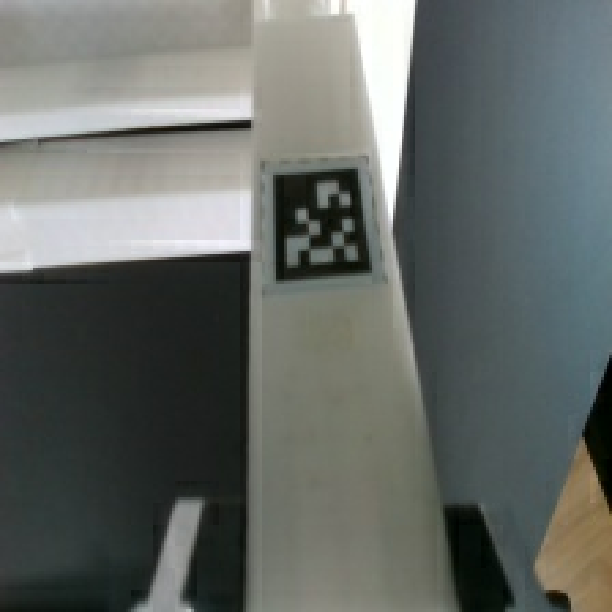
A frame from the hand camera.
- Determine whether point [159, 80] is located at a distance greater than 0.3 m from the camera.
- No
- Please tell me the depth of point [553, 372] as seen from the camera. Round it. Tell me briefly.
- Point [553, 372] sits about 0.30 m away.
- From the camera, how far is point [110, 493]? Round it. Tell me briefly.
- 0.32 m from the camera.
